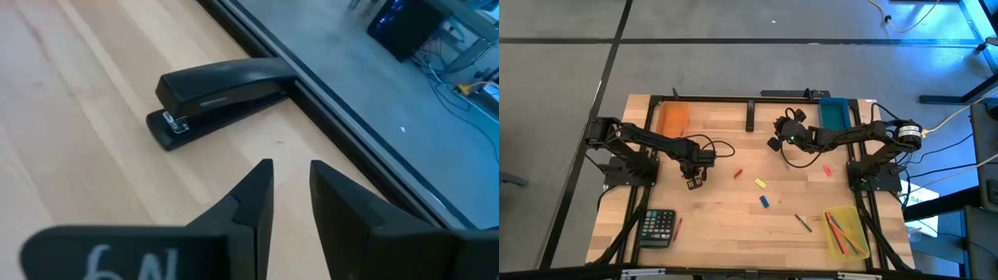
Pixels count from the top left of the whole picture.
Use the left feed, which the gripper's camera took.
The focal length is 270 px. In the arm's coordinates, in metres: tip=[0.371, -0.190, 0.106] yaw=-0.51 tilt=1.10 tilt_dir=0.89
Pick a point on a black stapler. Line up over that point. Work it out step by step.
Black stapler: pixel (220, 98)
Spot straight below the gripper: (226, 256)
Offset right in the picture ≈ -0.026 m
Offset up in the picture ≈ 0.104 m
Picture right, in the arm's axes = (cos(yaw), sin(yaw)) = (cos(-0.51), sin(-0.51)) = (0.873, -0.488)
Picture up, in the arm's axes = (-sin(yaw), cos(yaw)) = (0.488, 0.873)
Move = offset right × picture right + offset up × picture up = -0.026 × (0.873, -0.488) + 0.104 × (0.488, 0.873) = (0.028, 0.103) m
Goal = tip + move = (0.371, -0.190) + (0.028, 0.103) = (0.399, -0.087) m
Length of the move = √(0.028² + 0.103²) = 0.107 m
Lined up already (within 0.02 m)? 0.107 ≥ 0.02, so no
